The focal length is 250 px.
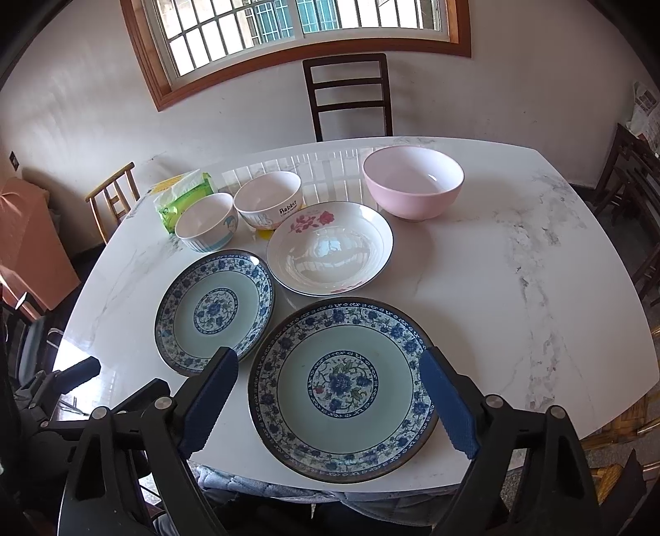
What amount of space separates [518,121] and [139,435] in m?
1.640

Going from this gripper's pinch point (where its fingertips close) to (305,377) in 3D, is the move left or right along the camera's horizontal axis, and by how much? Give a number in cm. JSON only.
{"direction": "left", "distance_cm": 2.6}

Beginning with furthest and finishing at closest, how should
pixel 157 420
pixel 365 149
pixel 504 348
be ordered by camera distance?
1. pixel 365 149
2. pixel 504 348
3. pixel 157 420

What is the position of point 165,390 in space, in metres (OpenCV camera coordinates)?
(-0.109, 0.073, 0.132)

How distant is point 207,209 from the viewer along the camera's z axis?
0.419 meters

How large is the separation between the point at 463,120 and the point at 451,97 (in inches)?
5.54

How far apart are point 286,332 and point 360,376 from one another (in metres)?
0.096

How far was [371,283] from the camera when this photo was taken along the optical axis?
12.55 inches

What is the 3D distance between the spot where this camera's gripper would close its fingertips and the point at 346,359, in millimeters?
145

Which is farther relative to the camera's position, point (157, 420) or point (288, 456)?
point (288, 456)

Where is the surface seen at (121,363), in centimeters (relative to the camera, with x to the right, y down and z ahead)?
(-34.7, 13.9, 30.3)

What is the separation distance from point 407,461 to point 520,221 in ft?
1.359

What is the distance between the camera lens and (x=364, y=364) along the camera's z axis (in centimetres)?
25.8

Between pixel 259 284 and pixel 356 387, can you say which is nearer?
pixel 356 387

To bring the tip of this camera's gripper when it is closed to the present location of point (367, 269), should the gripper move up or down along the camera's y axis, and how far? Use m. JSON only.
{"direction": "up", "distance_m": 0.050}

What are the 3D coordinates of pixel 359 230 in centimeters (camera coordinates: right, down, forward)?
(4.5, -7.4, 37.3)

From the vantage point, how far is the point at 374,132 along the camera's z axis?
1059mm

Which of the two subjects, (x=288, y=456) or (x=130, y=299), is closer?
(x=288, y=456)

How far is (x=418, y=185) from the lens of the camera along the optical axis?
1.286 ft

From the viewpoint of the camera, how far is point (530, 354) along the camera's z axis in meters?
0.226

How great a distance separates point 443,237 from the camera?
1.144ft

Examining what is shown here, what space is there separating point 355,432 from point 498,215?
0.404 meters

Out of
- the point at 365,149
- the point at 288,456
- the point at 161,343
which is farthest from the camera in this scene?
the point at 365,149

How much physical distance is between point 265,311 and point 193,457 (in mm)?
212

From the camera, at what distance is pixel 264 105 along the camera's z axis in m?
0.942

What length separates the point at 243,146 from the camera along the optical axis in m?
1.100

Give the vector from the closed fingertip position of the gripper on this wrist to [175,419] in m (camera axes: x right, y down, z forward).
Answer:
(-0.050, 0.008, -0.067)
